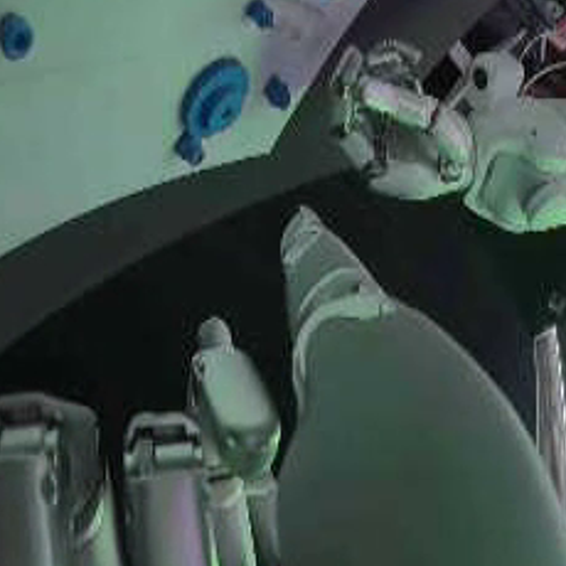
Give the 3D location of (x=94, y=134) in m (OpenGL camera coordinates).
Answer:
(-0.121, 0.083, -0.196)

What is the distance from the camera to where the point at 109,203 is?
10.29 inches

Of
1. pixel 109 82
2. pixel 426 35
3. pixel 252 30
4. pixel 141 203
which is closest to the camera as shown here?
pixel 109 82

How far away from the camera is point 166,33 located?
0.184m

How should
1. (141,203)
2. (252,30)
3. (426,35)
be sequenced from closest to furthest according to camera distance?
(252,30) → (141,203) → (426,35)

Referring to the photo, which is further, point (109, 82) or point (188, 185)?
point (188, 185)

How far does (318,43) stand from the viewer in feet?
1.028

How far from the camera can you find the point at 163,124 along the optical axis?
247 millimetres

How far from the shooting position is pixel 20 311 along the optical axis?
9.55 inches

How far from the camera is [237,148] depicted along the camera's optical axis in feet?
1.215

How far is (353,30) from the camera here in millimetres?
330

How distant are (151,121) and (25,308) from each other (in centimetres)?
16.8

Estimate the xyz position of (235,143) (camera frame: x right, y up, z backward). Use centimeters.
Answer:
(-5.2, 12.2, -35.7)

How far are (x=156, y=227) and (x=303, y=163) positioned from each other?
30.8 cm

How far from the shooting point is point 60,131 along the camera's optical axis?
171 mm

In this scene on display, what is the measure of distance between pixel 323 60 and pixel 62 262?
11.89 inches

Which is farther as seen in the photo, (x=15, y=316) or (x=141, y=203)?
(x=141, y=203)

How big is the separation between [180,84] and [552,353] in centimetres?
259.0

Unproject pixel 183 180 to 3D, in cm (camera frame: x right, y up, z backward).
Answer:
(-10.1, 8.6, -33.3)

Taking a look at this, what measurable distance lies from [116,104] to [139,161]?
0.204ft

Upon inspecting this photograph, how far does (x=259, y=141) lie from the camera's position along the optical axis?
1.291ft

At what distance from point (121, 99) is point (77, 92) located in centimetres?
3.5

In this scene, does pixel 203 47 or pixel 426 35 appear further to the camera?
pixel 426 35
